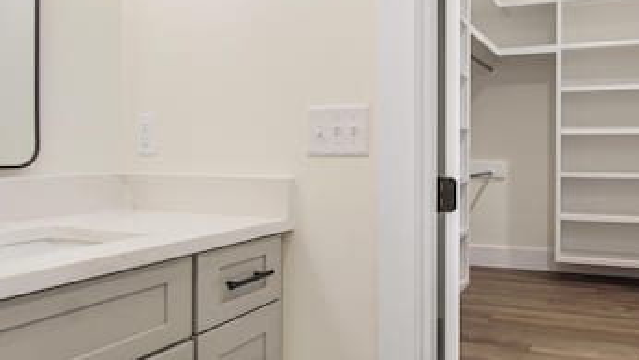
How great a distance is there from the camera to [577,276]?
3794 mm

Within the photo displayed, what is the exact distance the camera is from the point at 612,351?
2434 millimetres

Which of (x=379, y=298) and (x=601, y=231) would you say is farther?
(x=601, y=231)

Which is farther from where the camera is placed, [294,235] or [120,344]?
[294,235]

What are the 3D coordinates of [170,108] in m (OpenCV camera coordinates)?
(-0.44, -0.22, 1.68)

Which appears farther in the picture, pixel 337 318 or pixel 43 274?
pixel 337 318

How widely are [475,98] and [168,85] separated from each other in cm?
304

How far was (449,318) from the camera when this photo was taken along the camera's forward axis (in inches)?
53.6

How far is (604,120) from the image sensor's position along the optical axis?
3577 millimetres

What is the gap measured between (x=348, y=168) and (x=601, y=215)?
2.93 m

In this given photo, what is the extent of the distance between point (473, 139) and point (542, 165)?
0.58 meters

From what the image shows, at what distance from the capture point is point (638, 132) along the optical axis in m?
3.30

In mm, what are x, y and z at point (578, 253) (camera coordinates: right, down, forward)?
(1894, 540, 3678)

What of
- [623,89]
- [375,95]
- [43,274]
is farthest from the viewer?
[623,89]

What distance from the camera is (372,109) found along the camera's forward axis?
52.8 inches

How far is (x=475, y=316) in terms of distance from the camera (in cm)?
305

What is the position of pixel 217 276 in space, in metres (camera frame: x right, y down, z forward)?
(-0.22, 0.21, 1.24)

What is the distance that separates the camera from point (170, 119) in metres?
1.68

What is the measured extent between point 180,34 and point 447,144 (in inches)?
34.8

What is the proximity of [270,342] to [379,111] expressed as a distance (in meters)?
0.65

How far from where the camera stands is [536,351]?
2.49 metres

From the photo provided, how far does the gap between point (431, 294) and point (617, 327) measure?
6.63ft

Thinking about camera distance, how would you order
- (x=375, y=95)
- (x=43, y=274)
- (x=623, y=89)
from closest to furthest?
(x=43, y=274)
(x=375, y=95)
(x=623, y=89)
